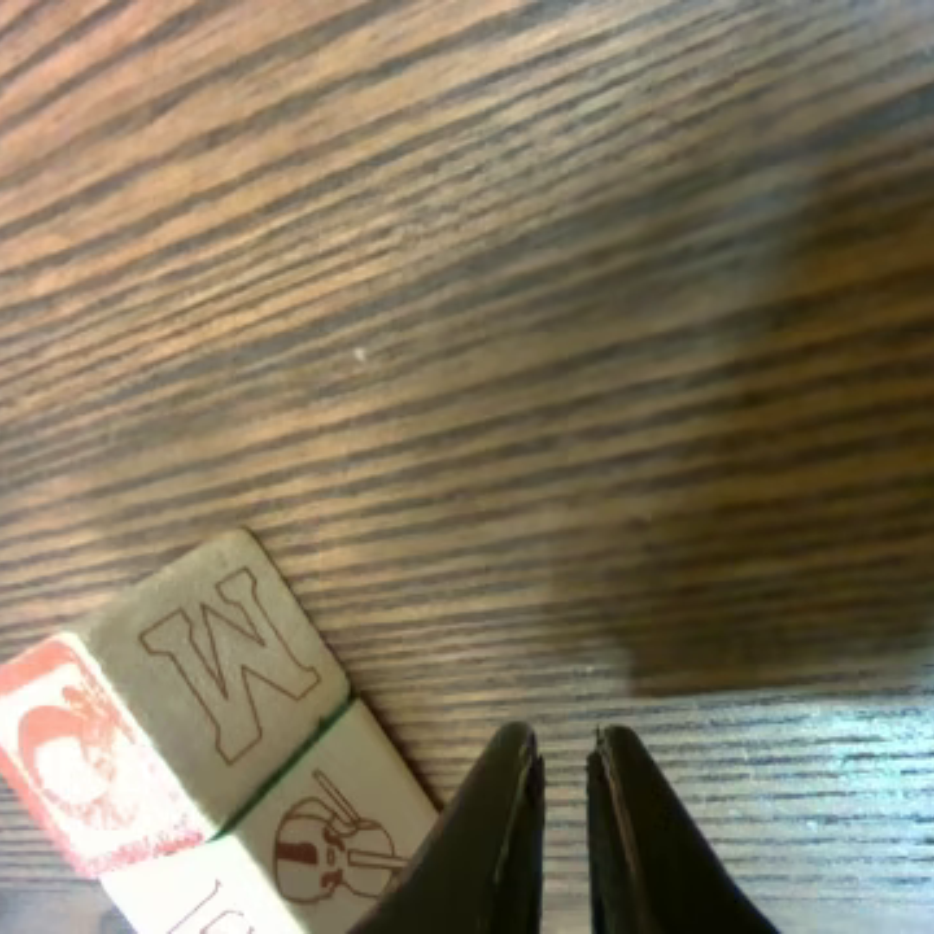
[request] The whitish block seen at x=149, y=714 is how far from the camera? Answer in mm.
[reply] 96 millimeters
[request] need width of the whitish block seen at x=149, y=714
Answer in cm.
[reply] 2.8 centimeters
